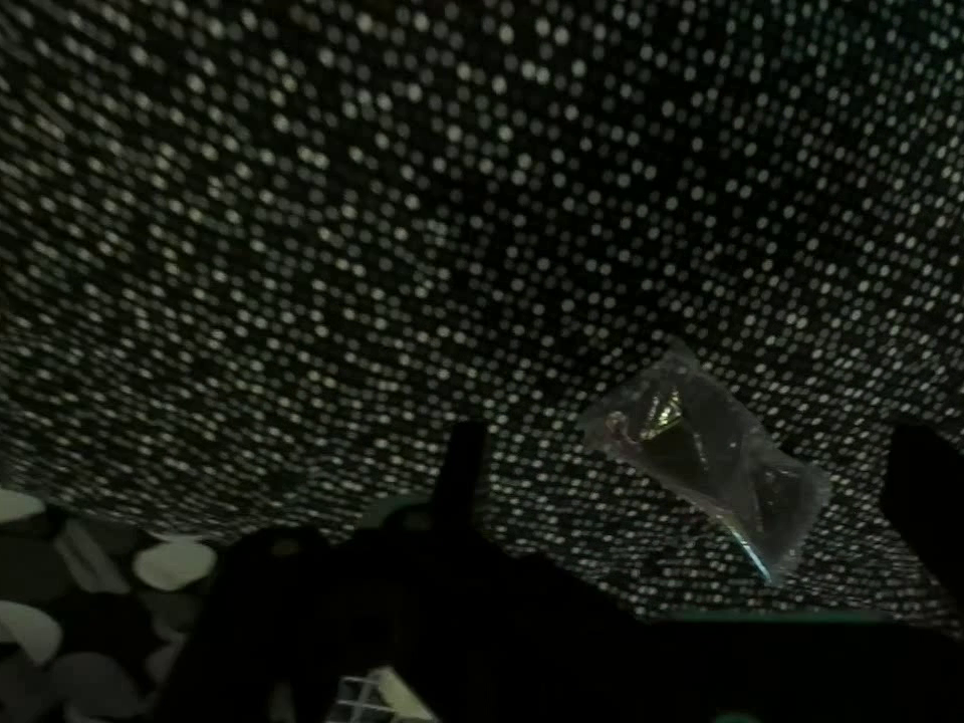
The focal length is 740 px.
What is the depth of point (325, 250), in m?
0.267
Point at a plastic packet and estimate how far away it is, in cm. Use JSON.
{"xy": [671, 423], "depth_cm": 32.4}
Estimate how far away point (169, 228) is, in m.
0.264
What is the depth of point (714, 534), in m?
0.390
